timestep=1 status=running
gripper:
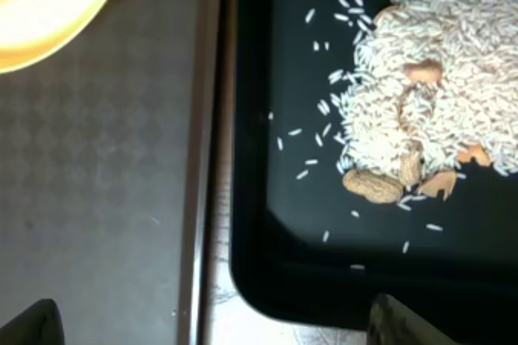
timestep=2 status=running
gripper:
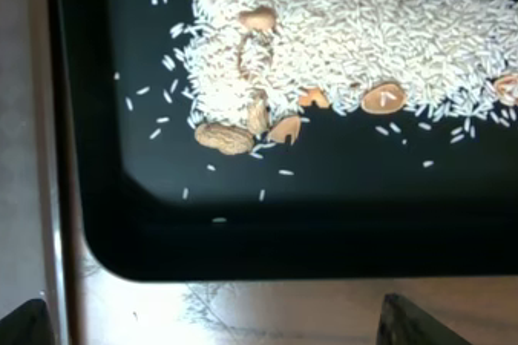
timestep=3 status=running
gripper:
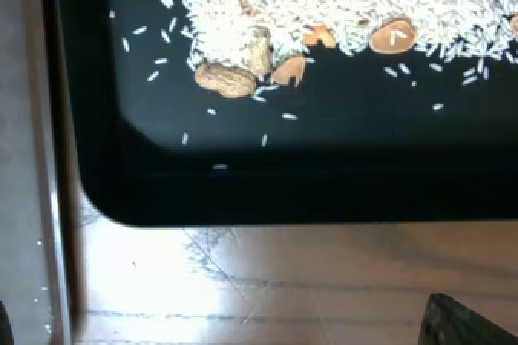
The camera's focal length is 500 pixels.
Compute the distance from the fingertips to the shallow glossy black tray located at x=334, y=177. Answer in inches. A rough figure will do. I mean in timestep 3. Something like 6 inches.
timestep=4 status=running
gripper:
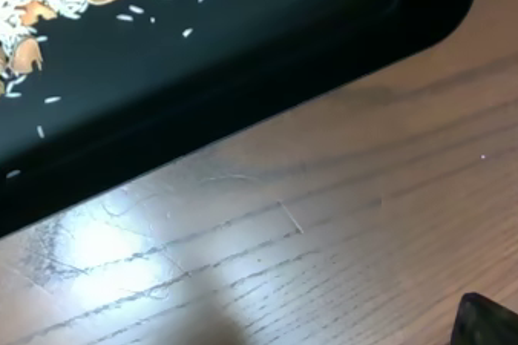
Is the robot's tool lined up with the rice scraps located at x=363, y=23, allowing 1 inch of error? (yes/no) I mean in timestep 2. No
